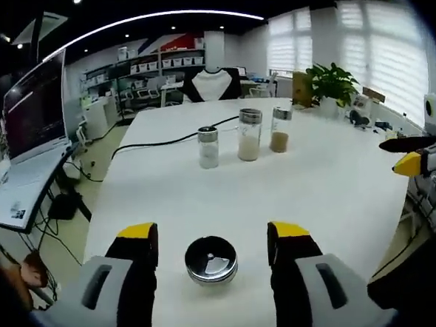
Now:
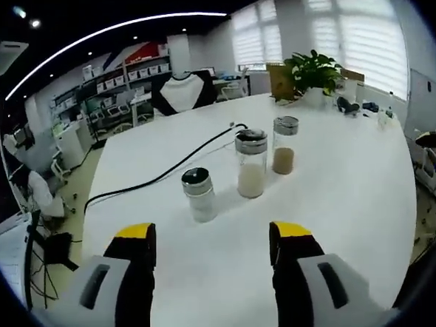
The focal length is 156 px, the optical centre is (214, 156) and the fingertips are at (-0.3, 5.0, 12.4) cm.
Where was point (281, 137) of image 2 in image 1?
[279, 122]
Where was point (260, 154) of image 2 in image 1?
[256, 125]
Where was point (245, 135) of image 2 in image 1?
[248, 110]
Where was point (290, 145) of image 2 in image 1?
[286, 131]
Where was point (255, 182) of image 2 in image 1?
[250, 147]
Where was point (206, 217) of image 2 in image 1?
[210, 163]
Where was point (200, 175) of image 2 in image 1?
[211, 129]
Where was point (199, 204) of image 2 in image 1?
[206, 151]
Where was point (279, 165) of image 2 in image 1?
[274, 144]
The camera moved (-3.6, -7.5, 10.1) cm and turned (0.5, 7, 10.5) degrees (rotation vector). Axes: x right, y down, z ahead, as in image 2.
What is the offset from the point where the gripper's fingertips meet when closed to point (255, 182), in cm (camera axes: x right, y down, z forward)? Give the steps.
In image 1: (250, 147)
Lens distortion: small
With the camera's turn undone = (250, 147) rotated by (-0.5, -7, -10.5) degrees = (228, 144)
Disparity in y = 144 - 182 = -38 px
Pixels from centre = 144 - 156 = -12 px
Depth = (focal length · move down - pixels from centre · move ahead) / disparity = (156 · (-7.5) - (-12) · 10.1) / (-38) = (-1170 - (-121.2)) / (-38) = -1048.8 / (-38) = 27.6 cm
Right of the camera ≈ 7.5 cm
Down from the camera ≈ 4.8 cm
From the fingertips = (right, down, depth) - fingertips = (7.5, 4.8, 27.6) - (-0.3, 5.0, 12.4) = (7.8, -0.2, 15.2) cm
Between the fingers? no
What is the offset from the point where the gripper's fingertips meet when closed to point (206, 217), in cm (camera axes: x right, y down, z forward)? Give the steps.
In image 1: (210, 163)
Lens distortion: small
With the camera's turn undone = (210, 163) rotated by (-0.5, -7, -10.5) degrees = (192, 167)
Disparity in y = 167 - 217 = -50 px
Pixels from centre = 167 - 156 = 11 px
Depth = (focal length · move down - pixels from centre · move ahead) / disparity = (156 · (-7.5) - 11 · 10.1) / (-50) = (-1170 - 111.1) / (-50) = -1281.1 / (-50) = 25.6 cm
Right of the camera ≈ -1.4 cm
Down from the camera ≈ 10.6 cm
From the fingertips = (right, down, depth) - fingertips = (-1.4, 10.6, 25.6) - (-0.3, 5.0, 12.4) = (-1.1, 5.6, 13.2) cm
Between the fingers? no
